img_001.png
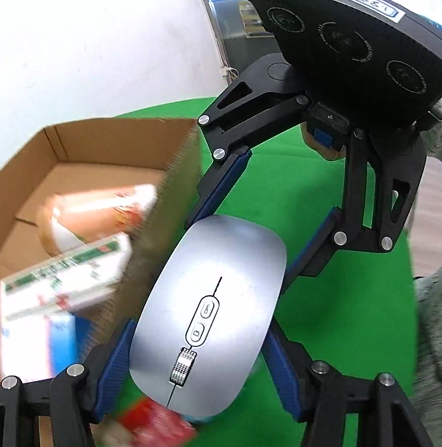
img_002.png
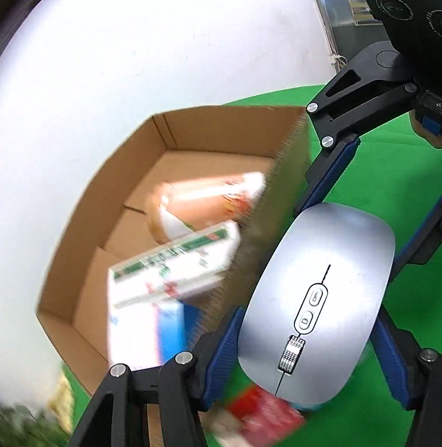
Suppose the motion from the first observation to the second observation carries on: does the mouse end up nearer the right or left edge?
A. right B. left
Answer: A
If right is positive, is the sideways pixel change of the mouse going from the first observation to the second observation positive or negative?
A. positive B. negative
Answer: A
